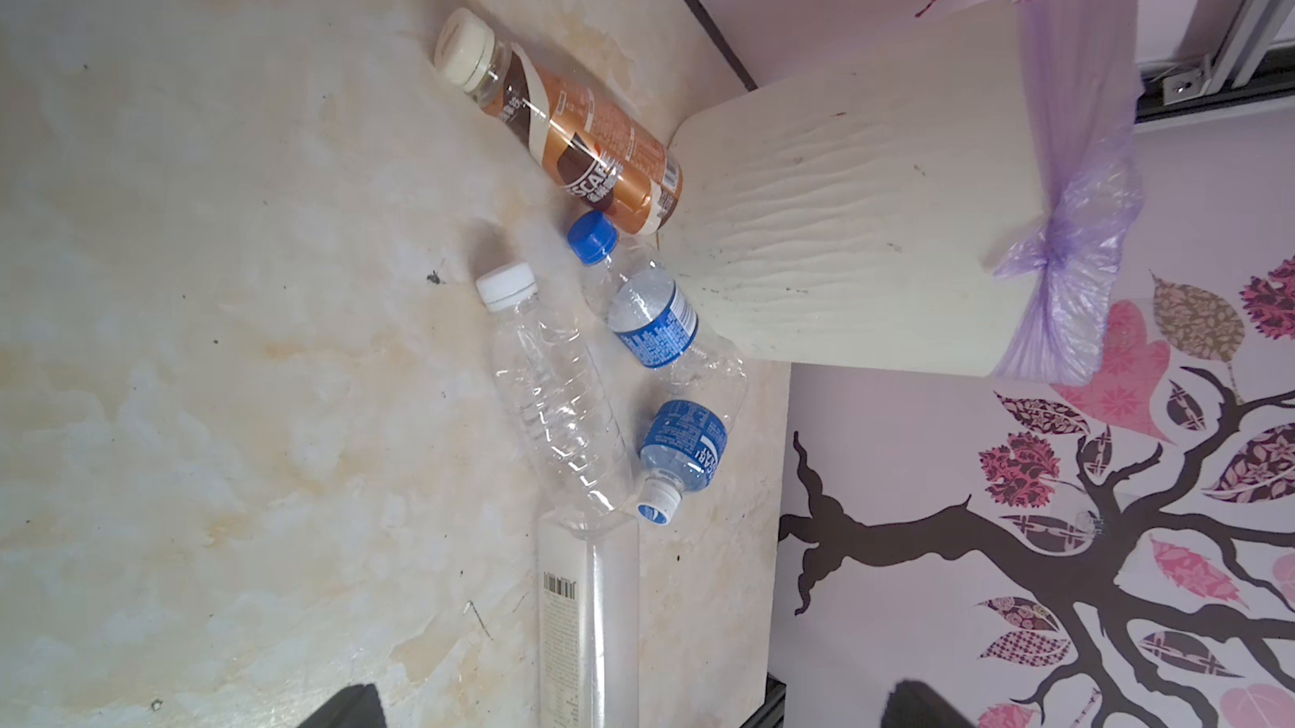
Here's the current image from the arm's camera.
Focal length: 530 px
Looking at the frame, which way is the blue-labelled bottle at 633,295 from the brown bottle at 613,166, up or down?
down

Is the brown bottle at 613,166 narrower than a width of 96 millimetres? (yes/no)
yes

